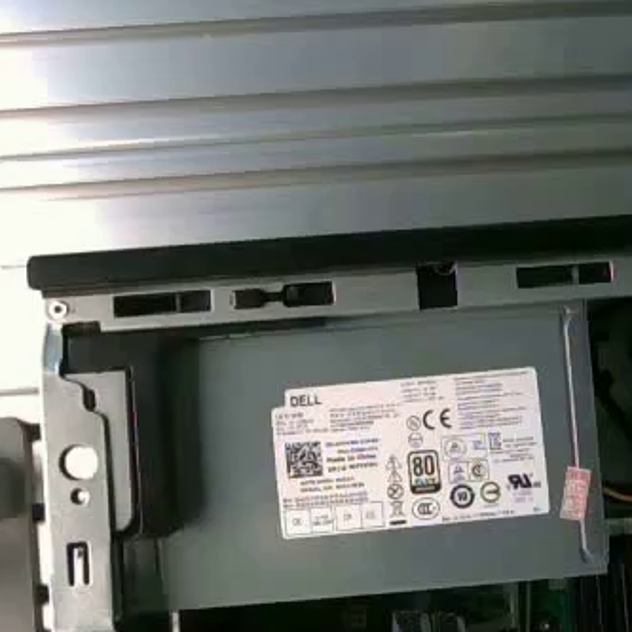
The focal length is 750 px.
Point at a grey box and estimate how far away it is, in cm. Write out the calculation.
Pixel: (226, 558)
Edge pixels: (176, 472), (594, 435)
Size in the image = √((594 − 176)² + (472 − 435)²) = 420 px
Physical size ≈ 12.1 cm
Depth = focal length × physical size / size in the image = 750 × 12.1 / 420 = 21.6 cm
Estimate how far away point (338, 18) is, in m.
0.39
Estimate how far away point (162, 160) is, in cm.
37.8
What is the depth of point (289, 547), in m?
0.21
